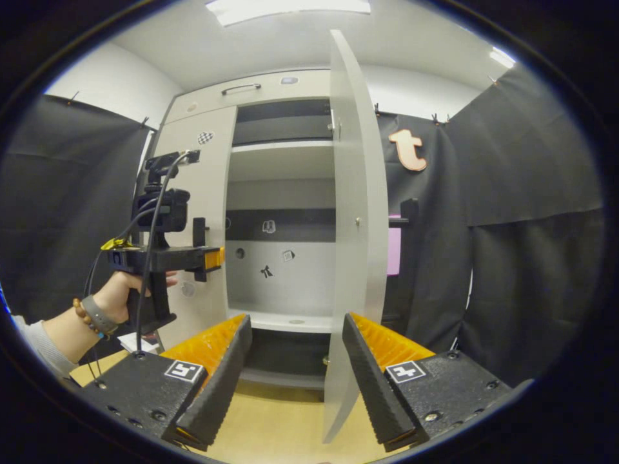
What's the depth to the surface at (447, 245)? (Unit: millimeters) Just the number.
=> 551
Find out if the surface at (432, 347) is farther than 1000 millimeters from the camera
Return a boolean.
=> false
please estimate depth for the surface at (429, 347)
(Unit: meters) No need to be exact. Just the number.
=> 0.56
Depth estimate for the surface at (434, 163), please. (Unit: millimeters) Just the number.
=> 550
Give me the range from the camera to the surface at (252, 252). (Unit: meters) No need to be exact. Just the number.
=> 0.46
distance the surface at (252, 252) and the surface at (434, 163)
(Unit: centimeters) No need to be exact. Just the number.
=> 61
